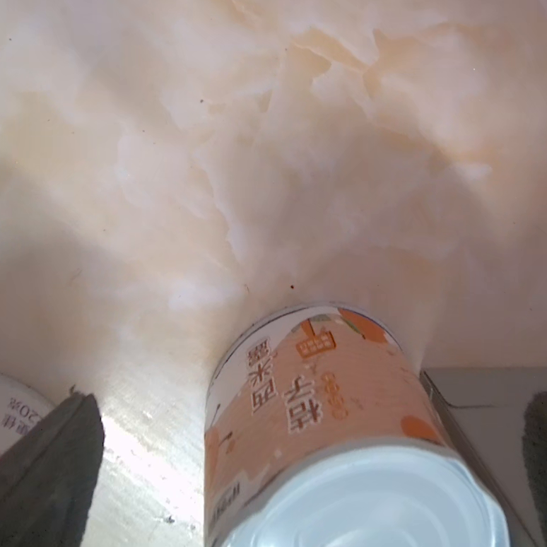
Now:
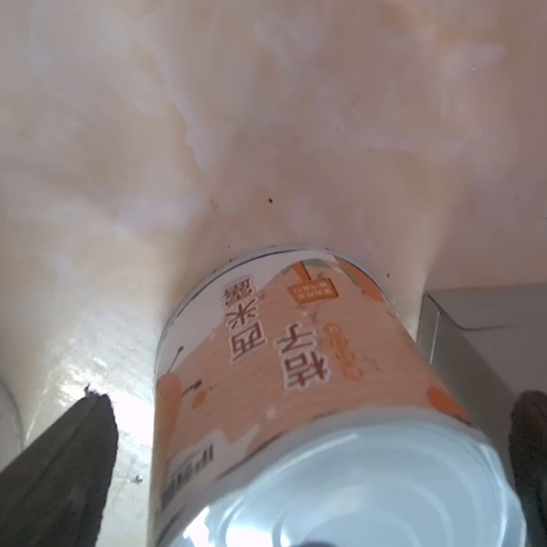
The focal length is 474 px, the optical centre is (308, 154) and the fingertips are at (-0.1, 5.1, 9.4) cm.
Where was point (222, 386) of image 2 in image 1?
[245, 434]
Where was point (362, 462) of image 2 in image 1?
[358, 485]
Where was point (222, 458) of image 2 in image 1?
[245, 492]
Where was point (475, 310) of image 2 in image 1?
[463, 388]
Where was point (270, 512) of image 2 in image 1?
[287, 531]
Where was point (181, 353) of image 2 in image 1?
[218, 410]
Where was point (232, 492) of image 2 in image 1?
[251, 518]
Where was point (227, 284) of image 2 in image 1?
[250, 346]
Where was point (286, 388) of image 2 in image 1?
[289, 432]
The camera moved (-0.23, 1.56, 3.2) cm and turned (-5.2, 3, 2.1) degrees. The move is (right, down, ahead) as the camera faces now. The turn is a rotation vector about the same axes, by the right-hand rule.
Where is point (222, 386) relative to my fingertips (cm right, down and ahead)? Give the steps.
In image 1: (245, 434)
Lens distortion: small, but non-square pixels can throw off triangulation
Depth by eye ≈ 9.5 cm
Right of the camera ≈ -1.7 cm
Down from the camera ≈ 4.3 cm
From the fingertips = (right, down, depth) − fingertips = (-1.7, 4.3, 9.5) − (-0.1, 5.1, 9.4) = (-1.6, -0.8, 0.1) cm
Is that point where the fingertips would close? yes
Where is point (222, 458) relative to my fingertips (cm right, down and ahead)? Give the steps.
In image 1: (245, 492)
Lens distortion: small, but non-square pixels can throw off triangulation
Depth by eye ≈ 8.1 cm
Right of the camera ≈ -1.5 cm
Down from the camera ≈ 4.9 cm
From the fingertips = (right, down, depth) − fingertips = (-1.5, 4.9, 8.1) − (-0.1, 5.1, 9.4) = (-1.4, -0.2, -1.3) cm
Is that point where the fingertips would close? yes
